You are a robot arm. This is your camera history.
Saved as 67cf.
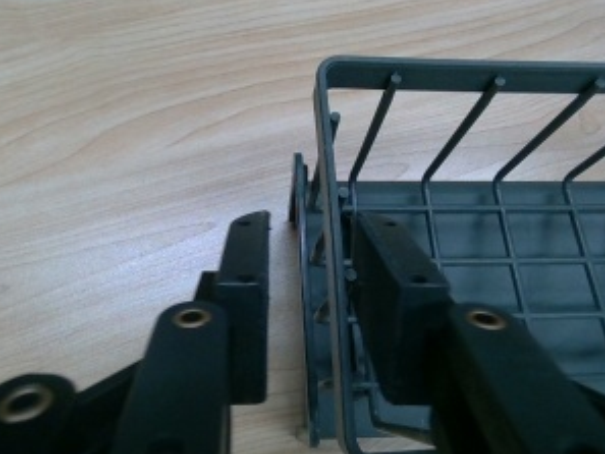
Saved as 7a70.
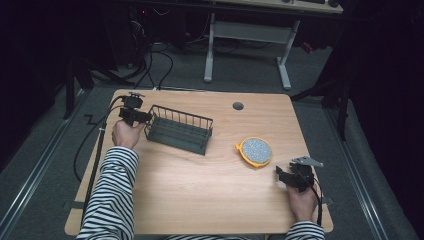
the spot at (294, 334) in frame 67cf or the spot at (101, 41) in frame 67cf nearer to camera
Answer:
The spot at (294, 334) in frame 67cf.
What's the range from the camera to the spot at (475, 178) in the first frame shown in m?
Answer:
Approximately 0.224 m.
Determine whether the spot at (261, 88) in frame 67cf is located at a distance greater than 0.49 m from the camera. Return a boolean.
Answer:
False
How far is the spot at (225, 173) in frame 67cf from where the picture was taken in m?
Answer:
Approximately 0.209 m.
